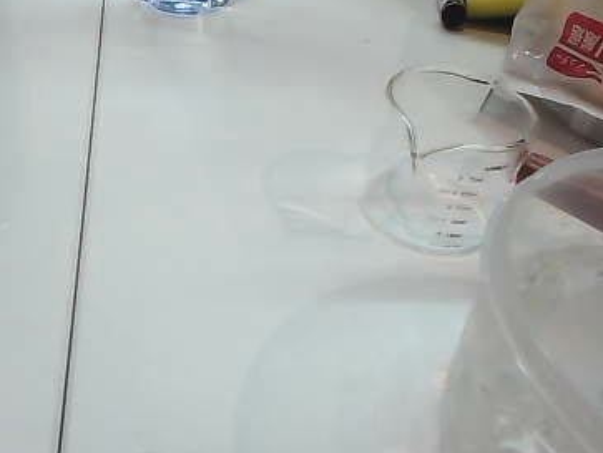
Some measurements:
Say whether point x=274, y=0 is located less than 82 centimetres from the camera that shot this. yes
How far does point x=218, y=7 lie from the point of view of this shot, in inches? 17.7
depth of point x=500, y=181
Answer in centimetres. 29.1
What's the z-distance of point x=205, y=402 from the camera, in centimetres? 23.7
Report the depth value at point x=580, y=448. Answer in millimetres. 170
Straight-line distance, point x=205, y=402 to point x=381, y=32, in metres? 0.291
